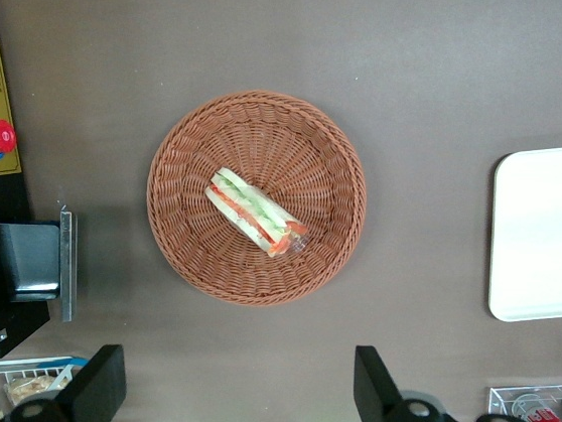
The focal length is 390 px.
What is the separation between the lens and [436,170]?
57.0 cm

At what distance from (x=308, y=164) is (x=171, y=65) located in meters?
0.231

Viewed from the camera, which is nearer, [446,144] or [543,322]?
[446,144]

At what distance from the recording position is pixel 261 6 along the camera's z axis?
0.521 m

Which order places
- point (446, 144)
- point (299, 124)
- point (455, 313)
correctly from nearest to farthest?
1. point (299, 124)
2. point (446, 144)
3. point (455, 313)

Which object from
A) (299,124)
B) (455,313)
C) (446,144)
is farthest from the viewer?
(455,313)

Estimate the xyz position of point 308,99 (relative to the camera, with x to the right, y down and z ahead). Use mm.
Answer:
(38, -154, 547)

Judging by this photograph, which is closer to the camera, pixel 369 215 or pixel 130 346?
pixel 369 215

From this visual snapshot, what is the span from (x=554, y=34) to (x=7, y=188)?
29.98 inches

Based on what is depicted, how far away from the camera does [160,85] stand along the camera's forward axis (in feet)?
1.776

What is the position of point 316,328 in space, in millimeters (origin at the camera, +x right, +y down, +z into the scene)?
(58, 191, 625)

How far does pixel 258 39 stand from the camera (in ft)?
1.739

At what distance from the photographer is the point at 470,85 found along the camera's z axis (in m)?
0.545

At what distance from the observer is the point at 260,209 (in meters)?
0.481

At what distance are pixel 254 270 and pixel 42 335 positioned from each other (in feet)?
1.232

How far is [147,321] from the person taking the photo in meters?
0.621

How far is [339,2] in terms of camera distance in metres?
0.521

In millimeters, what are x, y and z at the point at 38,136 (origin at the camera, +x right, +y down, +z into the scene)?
(-348, -107, 554)

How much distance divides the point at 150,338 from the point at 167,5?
497 mm

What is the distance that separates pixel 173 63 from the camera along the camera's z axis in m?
0.536

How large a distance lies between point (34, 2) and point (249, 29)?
0.936 ft

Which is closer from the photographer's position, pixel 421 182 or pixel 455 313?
pixel 421 182

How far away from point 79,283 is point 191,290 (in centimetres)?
17.9
